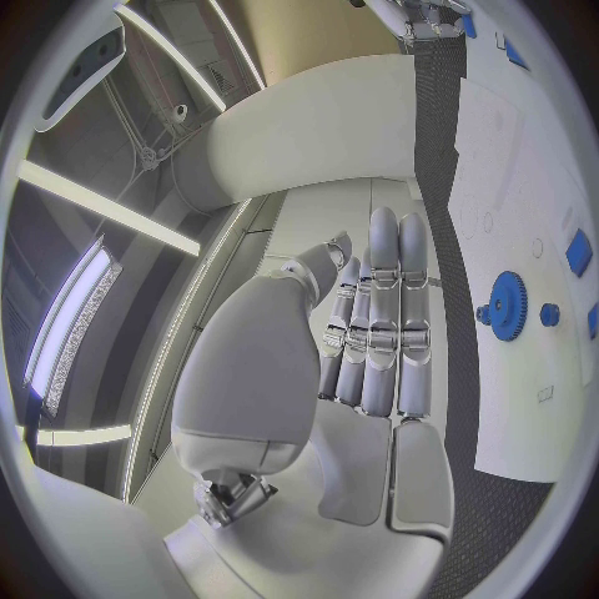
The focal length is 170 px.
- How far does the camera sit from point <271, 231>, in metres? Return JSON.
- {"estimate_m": 1.933}
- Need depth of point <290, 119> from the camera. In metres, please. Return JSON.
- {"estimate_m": 0.926}
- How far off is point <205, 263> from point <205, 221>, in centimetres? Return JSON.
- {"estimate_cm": 68.1}
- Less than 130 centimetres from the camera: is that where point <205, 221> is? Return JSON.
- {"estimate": false}
